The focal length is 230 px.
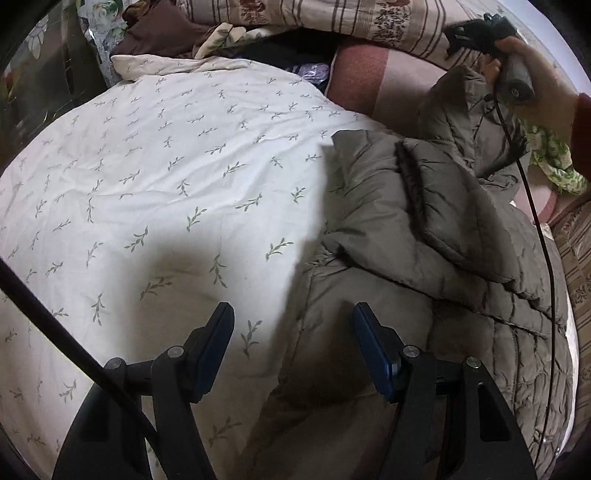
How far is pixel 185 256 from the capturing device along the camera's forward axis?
0.159 meters

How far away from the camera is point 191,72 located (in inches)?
13.67

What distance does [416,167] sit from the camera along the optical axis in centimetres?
17.0

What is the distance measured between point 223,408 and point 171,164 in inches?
9.25

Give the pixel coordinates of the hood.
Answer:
[465,110]

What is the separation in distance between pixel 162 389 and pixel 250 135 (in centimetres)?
28.0

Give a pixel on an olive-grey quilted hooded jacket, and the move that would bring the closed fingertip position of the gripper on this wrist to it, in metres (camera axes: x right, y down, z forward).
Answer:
(425,236), offset (0.095, -0.043, 0.015)

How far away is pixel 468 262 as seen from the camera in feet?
0.455

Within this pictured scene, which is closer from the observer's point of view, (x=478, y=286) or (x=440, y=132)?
(x=478, y=286)

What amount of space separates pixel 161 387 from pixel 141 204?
18.0 cm

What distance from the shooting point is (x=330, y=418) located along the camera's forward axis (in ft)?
0.313

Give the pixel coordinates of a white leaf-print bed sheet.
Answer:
(154, 177)

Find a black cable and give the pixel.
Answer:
(532,206)

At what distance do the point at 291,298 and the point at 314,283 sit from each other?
0.093 ft

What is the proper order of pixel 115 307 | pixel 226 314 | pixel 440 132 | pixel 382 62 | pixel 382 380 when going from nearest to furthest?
pixel 382 380 < pixel 226 314 < pixel 115 307 < pixel 440 132 < pixel 382 62

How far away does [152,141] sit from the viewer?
232mm

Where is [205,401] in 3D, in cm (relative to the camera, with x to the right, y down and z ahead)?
(-5.5, 9.5, 11.0)

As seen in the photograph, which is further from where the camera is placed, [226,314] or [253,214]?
[253,214]

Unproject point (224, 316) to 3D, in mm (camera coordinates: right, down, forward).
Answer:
(-32, 33, 100)

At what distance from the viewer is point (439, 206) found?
14.5 centimetres

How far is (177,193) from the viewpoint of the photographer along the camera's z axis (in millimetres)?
190

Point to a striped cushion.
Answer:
(576, 266)
